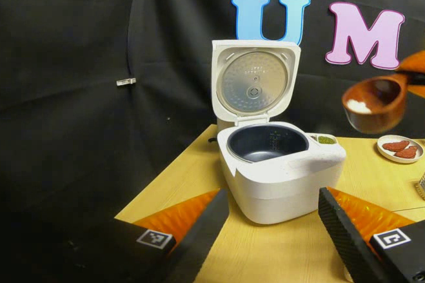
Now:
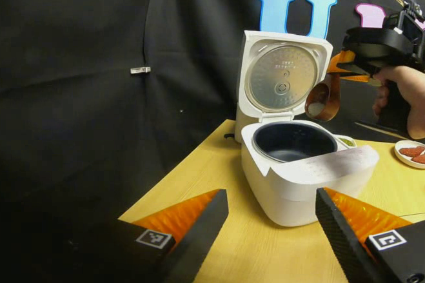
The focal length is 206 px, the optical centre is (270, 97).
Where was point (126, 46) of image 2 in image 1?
[110, 60]
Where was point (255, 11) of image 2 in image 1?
[231, 18]
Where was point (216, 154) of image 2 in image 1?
[200, 158]
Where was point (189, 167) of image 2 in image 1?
[175, 171]
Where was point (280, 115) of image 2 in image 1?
[255, 118]
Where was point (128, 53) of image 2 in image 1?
[113, 66]
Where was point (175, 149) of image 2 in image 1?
[166, 155]
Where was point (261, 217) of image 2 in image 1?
[239, 216]
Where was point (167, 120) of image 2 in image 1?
[155, 127]
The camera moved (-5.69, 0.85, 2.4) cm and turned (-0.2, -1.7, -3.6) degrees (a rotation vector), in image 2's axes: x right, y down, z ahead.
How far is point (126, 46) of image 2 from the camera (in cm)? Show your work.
Match in image 1: (110, 60)
Lens distortion: too large to triangulate
Estimated depth ≈ 67.2 cm
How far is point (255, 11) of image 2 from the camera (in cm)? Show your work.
Match in image 1: (231, 18)
Lens distortion: too large to triangulate
Estimated depth ≈ 75.9 cm
